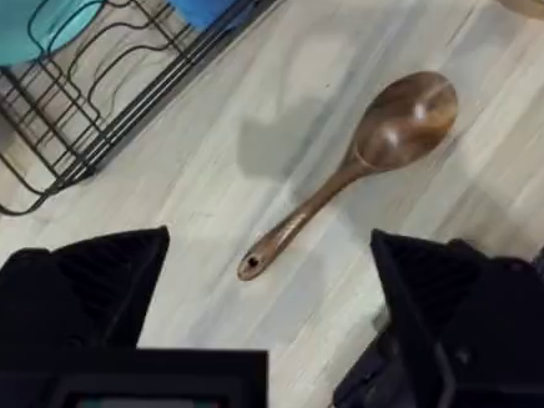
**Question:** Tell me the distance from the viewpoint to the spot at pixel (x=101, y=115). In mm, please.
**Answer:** About 445 millimeters.

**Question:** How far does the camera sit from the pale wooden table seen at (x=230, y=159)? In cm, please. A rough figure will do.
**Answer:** About 44 centimeters.

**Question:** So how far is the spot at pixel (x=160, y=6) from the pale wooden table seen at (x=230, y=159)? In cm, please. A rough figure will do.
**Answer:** About 16 centimeters.

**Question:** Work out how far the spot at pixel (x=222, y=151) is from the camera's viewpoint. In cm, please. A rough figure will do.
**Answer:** About 44 centimeters.

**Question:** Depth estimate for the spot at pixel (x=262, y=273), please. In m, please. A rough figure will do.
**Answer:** About 0.46 meters.

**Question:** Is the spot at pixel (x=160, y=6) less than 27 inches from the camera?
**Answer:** Yes.

